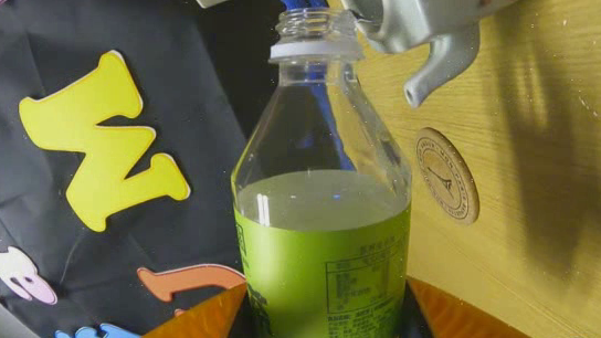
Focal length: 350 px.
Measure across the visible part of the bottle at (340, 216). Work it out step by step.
True span ~ 5.2 cm
Edges: (235, 216), (409, 216)
Span in the image = 409 - 235 = 174 px
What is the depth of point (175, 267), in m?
0.638
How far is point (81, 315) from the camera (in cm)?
65.2
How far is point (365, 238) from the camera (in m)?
0.094
